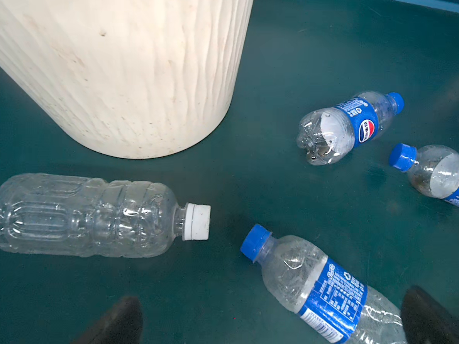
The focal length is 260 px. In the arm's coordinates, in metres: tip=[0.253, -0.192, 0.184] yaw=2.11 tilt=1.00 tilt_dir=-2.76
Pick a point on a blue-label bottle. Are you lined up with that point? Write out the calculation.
Blue-label bottle: pixel (318, 293)
Spot straight below the gripper: (224, 301)
Gap right in the image ≈ 0.071 m
Gap up in the image ≈ 0.005 m
Image right, in the arm's axes = (cos(yaw), sin(yaw)) = (cos(2.11), sin(2.11)) = (-0.513, 0.858)
Image up, in the arm's axes = (-sin(yaw), cos(yaw)) = (-0.858, -0.513)
Move = gap right × image right + gap up × image up = 0.071 × (-0.513, 0.858) + 0.005 × (-0.858, -0.513) = (-0.041, 0.058) m
Target = tip + move = (0.253, -0.192) + (-0.041, 0.058) = (0.212, -0.134) m
Distance to move = √((-0.041)² + 0.058²) = 0.071 m
Lined up (within 0.02 m)? 0.071 ≥ 0.02, so no
